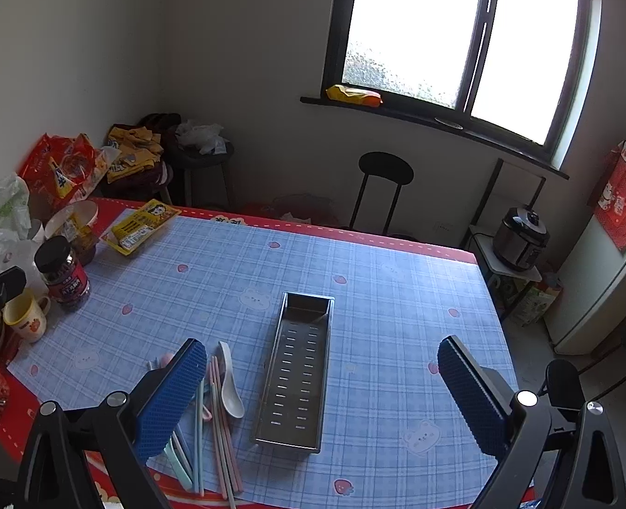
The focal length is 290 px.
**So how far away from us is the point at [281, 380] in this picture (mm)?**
432 millimetres from the camera.

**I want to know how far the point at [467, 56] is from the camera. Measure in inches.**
Close to 39.2 inches.

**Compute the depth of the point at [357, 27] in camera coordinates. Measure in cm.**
100.1 centimetres or so.

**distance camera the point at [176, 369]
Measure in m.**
That's 0.090 metres.

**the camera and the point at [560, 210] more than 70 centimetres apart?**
Yes

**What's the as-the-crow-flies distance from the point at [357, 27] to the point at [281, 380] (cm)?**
They're about 140.3 centimetres apart.

